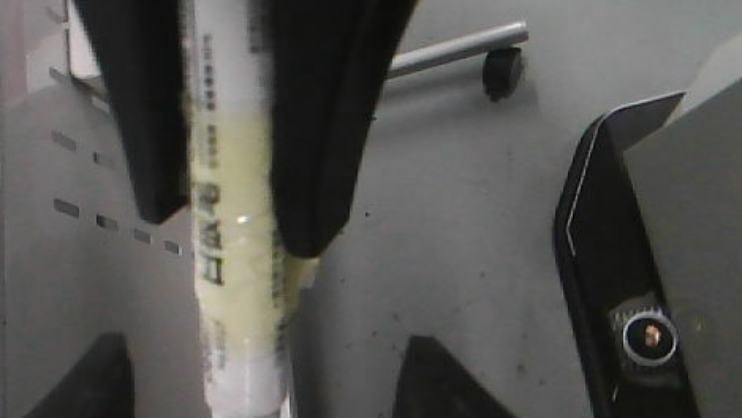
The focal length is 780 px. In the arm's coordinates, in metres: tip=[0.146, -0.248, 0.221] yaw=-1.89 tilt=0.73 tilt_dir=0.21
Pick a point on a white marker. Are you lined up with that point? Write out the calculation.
White marker: pixel (244, 273)
Going straight down, the gripper lands at: (557, 384)
Error right in the image ≈ -0.006 m
Error up in the image ≈ 0.019 m
Image right, in the arm's axes = (cos(yaw), sin(yaw)) = (cos(-1.89), sin(-1.89)) = (-0.314, -0.949)
Image up, in the arm's axes = (-sin(yaw), cos(yaw)) = (0.949, -0.314)
Move = error right × image right + error up × image up = -0.006 × (-0.314, -0.949) + 0.019 × (0.949, -0.314) = (0.020, 0.000) m
New position = tip + move = (0.146, -0.248) + (0.020, 0.000) = (0.166, -0.248) m
Distance to move = √(0.020² + 0.000²) = 0.02000 m
Lined up (within 0.02 m)? 0.02000 ≥ 0.02, so no
